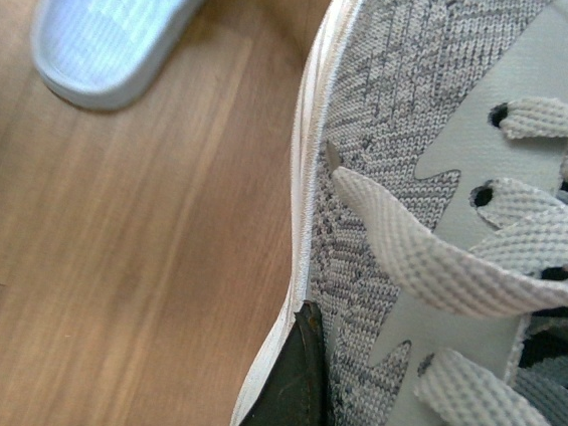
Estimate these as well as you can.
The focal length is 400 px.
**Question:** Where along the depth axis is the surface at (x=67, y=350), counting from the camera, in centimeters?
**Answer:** 26.1 cm

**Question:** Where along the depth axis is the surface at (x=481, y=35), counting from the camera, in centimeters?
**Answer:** 7.5 cm

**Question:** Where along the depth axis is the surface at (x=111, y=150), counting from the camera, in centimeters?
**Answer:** 27.8 cm

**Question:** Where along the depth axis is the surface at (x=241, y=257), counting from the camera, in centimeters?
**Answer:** 29.5 cm

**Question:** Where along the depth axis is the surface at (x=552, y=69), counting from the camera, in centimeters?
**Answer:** 6.9 cm

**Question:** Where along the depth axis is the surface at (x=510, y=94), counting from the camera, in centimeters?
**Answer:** 6.9 cm

